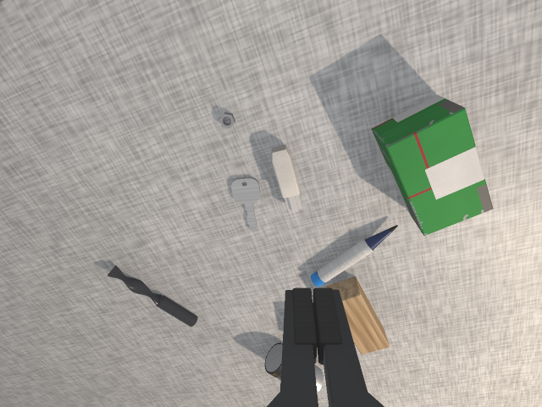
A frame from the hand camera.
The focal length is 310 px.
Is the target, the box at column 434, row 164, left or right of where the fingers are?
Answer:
right
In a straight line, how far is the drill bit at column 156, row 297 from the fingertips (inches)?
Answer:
8.9 inches
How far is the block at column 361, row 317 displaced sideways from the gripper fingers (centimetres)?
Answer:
6.4 centimetres to the right
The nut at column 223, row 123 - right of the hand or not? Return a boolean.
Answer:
false
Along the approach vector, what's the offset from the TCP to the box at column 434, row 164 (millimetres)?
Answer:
88 millimetres
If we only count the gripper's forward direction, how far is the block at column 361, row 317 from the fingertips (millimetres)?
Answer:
103 millimetres
